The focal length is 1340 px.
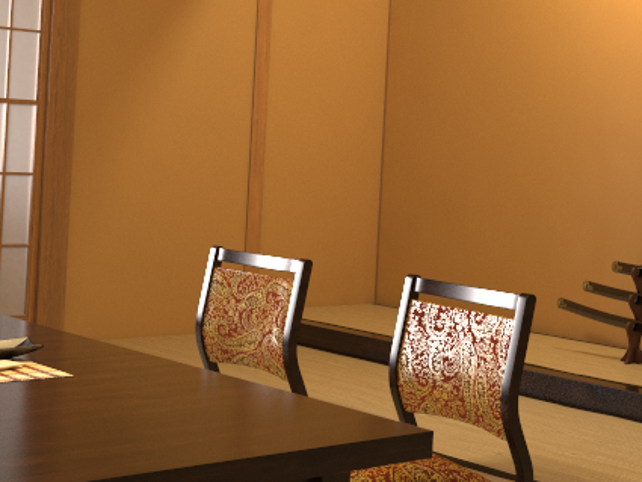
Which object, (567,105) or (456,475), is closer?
(456,475)

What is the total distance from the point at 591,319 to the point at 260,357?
7.07 ft

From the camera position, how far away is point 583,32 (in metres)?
5.77

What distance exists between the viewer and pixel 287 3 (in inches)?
249

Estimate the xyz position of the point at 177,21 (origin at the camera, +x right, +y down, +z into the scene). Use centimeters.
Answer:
(-64, -98, 596)

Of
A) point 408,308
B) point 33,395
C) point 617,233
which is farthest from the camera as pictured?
point 617,233

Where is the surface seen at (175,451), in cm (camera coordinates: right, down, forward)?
(-24, 35, 229)

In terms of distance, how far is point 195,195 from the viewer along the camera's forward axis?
6103 millimetres

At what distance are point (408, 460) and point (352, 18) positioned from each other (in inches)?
172

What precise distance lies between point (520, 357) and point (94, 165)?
297 cm

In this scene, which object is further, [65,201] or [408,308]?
[65,201]

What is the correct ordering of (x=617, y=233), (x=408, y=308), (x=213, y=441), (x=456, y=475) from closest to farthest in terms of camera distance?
(x=213, y=441)
(x=456, y=475)
(x=408, y=308)
(x=617, y=233)

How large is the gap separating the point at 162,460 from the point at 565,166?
394 centimetres

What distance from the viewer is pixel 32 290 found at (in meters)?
5.65

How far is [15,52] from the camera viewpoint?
29.9ft

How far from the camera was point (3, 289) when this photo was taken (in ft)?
29.8

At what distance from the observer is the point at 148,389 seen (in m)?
2.83

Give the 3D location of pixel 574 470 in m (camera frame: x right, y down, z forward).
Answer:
(0.72, 0.65, 3.80)

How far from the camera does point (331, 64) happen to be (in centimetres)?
654

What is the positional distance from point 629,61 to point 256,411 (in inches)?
136

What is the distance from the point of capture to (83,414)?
2.55m

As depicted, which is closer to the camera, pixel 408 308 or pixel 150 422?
pixel 150 422

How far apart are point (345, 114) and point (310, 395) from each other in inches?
85.9
